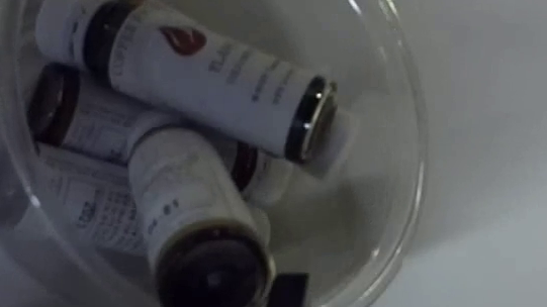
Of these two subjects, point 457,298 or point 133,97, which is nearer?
point 133,97

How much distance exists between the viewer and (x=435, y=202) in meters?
0.319

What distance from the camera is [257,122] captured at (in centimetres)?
19.3

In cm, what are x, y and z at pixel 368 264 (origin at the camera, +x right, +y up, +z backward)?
(2.7, -3.2, -21.1)

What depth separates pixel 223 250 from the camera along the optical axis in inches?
6.24

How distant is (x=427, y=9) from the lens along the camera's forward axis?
1.123ft

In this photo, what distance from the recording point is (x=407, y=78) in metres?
0.231

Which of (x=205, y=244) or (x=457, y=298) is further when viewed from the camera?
(x=457, y=298)

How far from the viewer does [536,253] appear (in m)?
0.355

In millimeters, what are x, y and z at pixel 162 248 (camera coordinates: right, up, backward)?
(-23, -20, -160)

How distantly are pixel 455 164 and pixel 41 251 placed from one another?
0.625 feet

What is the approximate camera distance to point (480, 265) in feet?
1.079

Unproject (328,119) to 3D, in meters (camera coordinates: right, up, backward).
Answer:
(0.015, 0.009, -0.202)

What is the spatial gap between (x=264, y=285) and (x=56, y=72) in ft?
0.288

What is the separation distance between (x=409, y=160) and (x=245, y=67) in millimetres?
64

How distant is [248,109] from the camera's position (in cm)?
19.2

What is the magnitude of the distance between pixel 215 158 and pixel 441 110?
17.0 centimetres

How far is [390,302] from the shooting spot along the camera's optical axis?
292mm

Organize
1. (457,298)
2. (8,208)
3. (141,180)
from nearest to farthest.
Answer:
(141,180) → (8,208) → (457,298)

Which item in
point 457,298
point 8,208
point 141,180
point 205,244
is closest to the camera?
point 205,244

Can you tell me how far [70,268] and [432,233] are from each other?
0.160 m

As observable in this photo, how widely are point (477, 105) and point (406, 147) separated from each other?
0.137 meters
